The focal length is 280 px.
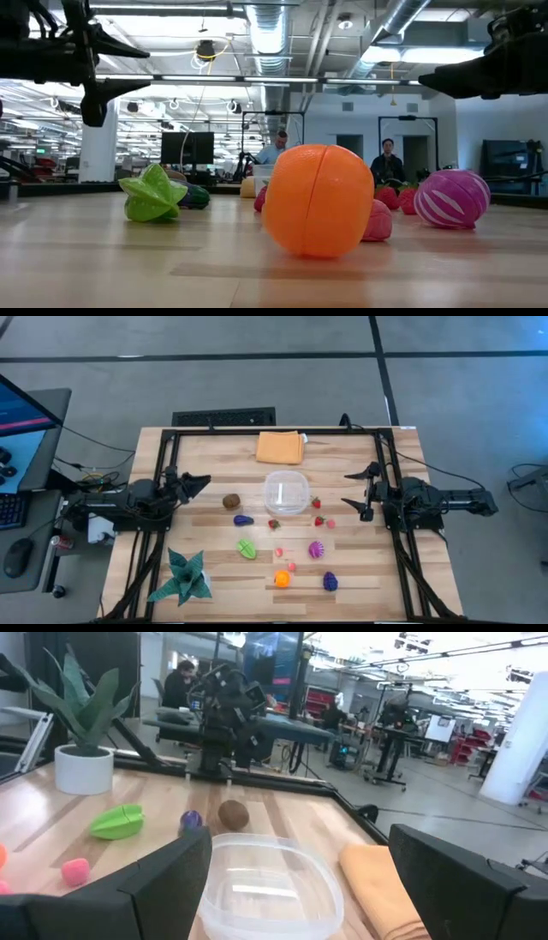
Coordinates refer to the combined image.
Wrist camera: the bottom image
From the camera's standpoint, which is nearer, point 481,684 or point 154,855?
point 154,855

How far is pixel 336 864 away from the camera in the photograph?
48.2 centimetres

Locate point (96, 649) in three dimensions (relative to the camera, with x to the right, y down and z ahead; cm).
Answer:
(-217.5, -169.4, 334.3)

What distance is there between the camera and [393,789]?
471.3 centimetres

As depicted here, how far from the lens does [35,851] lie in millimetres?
353

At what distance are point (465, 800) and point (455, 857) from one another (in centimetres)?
591.5

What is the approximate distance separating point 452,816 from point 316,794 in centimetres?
397.9

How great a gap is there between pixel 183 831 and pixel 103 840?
0.371 ft

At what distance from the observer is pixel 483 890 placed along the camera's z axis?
6.4cm

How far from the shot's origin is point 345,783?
4.490m

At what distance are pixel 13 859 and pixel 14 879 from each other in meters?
0.042

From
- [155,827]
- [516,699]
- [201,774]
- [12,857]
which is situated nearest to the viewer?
[12,857]

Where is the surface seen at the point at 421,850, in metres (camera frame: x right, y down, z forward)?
(0.045, 0.019, 0.086)

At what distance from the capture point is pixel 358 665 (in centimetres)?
491.9

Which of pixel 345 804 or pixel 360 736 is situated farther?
pixel 360 736

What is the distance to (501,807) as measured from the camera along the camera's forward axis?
506.5 cm

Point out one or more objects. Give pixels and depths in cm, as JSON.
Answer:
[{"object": "tupperware", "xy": [269, 881], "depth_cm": 38.8}]

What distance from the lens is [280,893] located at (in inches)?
14.56
